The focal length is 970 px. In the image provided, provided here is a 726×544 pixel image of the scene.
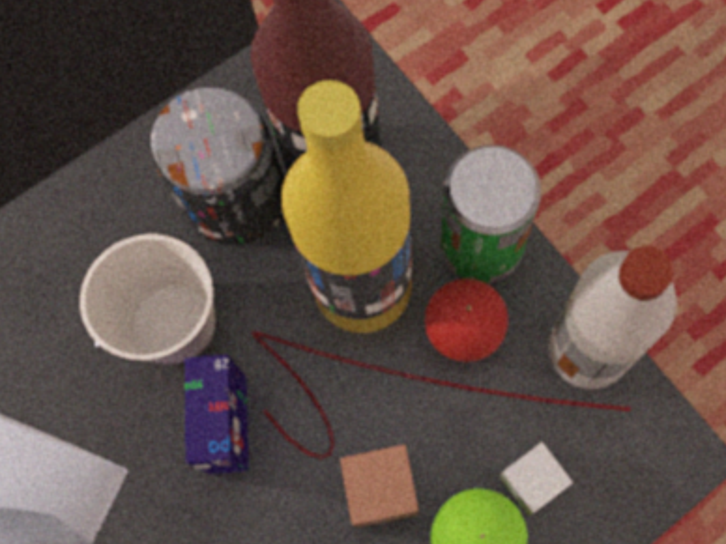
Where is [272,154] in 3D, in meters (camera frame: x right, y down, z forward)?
(-0.063, -0.083, 0.703)

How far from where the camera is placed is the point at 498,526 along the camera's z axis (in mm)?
647

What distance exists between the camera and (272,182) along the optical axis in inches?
28.39

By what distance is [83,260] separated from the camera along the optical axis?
30.90 inches

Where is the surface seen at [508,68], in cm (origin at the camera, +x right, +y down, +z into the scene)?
(25.9, -36.2, 171.8)

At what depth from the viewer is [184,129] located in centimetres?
68.7

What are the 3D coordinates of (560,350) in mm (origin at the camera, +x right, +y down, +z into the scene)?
(144, 57, 696)

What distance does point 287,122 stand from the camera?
2.095ft

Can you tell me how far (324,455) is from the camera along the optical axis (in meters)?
0.725

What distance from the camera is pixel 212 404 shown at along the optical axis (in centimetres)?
66.6

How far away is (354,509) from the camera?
670 mm

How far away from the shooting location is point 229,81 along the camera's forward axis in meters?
0.826
